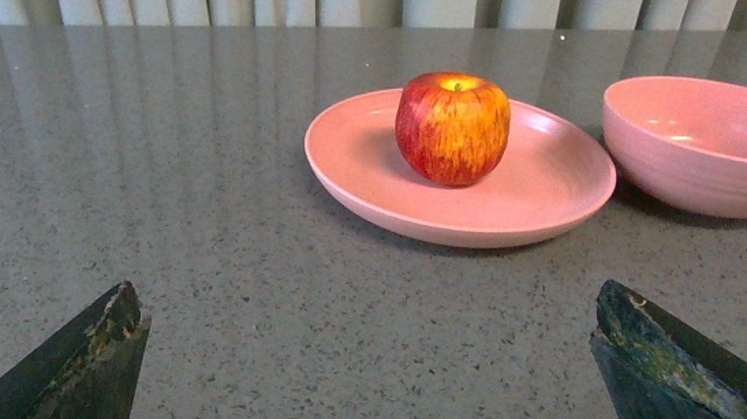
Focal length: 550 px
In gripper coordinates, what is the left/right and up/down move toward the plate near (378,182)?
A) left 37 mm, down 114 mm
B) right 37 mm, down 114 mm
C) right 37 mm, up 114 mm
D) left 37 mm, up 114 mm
B
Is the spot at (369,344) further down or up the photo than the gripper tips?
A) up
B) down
B
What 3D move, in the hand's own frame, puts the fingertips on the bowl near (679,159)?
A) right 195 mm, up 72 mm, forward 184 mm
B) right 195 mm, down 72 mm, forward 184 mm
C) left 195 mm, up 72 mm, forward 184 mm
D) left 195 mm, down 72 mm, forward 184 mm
B
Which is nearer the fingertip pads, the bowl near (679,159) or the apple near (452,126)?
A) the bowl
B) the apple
B
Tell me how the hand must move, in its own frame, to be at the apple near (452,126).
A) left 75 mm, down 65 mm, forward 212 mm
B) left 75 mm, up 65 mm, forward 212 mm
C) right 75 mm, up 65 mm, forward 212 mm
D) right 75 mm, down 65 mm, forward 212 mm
D
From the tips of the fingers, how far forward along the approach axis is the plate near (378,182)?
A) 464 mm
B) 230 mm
B
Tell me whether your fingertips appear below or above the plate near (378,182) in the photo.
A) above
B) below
B
